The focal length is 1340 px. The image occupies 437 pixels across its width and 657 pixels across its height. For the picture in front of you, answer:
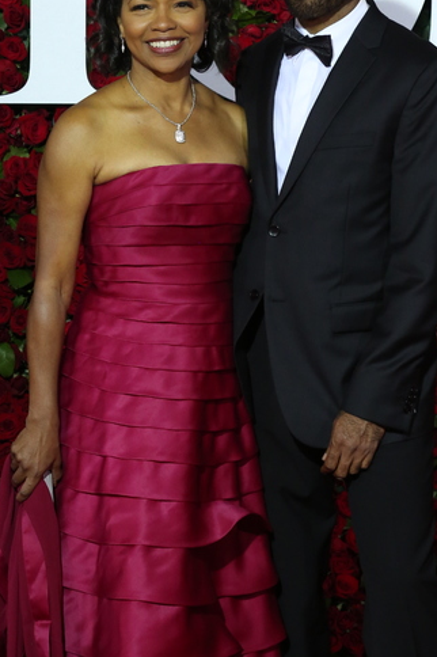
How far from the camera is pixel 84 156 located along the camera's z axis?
8.60ft

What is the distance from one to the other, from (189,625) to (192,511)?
224 millimetres

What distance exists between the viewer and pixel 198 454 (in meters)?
2.68

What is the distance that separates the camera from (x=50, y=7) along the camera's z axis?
3.66 meters

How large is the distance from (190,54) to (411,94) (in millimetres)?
456

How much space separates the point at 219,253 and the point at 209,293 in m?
0.08

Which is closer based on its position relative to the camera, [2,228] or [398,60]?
[398,60]

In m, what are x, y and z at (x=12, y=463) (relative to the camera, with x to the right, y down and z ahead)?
(-0.42, 0.28, 2.73)

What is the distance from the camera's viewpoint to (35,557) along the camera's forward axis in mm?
2691

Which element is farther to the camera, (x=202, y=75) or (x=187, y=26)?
(x=202, y=75)

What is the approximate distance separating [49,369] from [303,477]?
0.57m

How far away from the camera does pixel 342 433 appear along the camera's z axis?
2.63 metres

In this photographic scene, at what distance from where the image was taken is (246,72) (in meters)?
2.95

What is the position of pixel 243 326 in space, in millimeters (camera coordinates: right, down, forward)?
(51, -4, 2722)

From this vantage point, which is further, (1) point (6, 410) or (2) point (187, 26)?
(1) point (6, 410)

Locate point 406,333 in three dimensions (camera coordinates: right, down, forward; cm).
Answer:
(36, 1, 258)

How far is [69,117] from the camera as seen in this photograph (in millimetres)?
2654

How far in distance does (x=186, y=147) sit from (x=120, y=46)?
0.27 meters

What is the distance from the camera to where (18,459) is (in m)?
2.70

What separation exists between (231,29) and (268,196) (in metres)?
0.40

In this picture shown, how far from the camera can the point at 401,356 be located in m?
2.59
